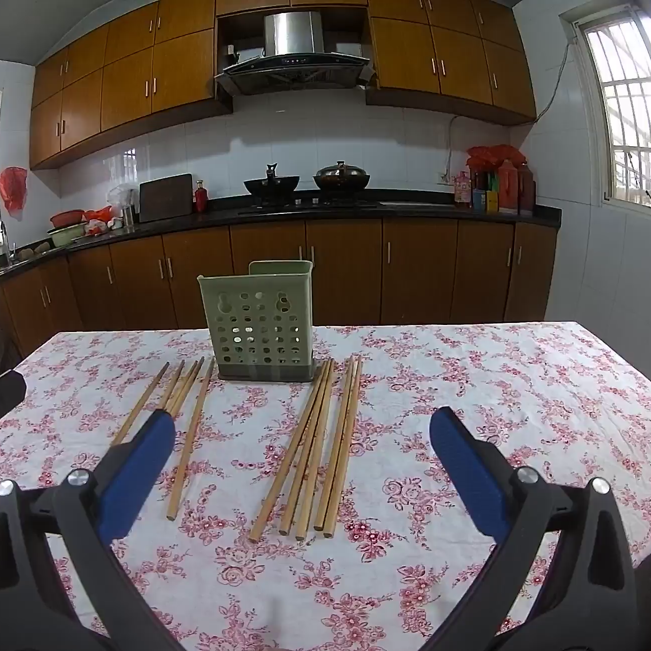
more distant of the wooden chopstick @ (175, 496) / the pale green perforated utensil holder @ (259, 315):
pale green perforated utensil holder
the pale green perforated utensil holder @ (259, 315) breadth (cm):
13.0
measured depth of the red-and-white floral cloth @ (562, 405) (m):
0.289
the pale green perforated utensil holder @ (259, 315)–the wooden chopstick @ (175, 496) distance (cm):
22.1
